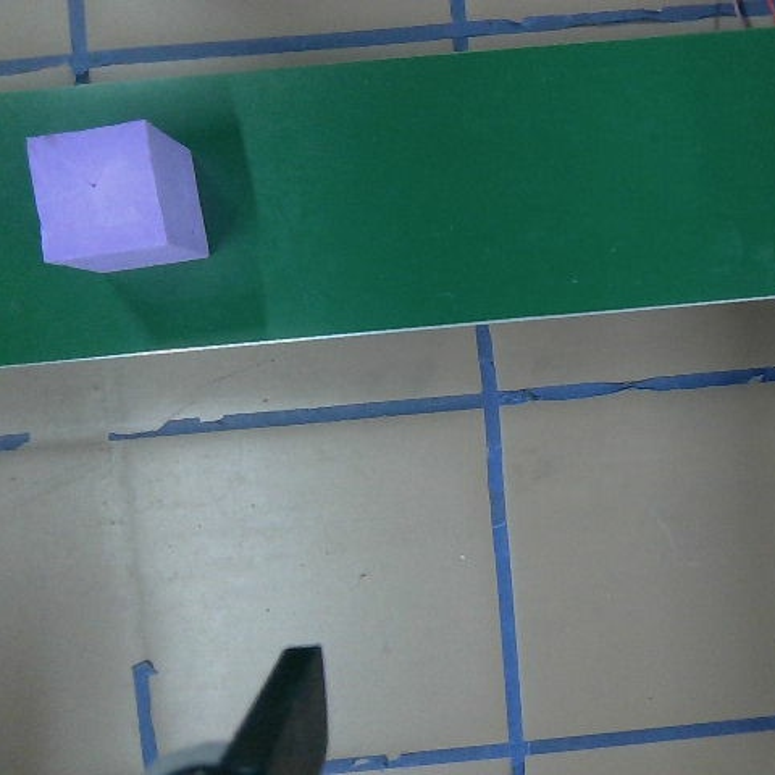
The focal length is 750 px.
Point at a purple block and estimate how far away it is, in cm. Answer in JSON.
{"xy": [113, 186], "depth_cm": 36.8}
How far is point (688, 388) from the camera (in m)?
0.507
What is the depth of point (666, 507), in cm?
51.2
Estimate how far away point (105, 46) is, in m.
0.477
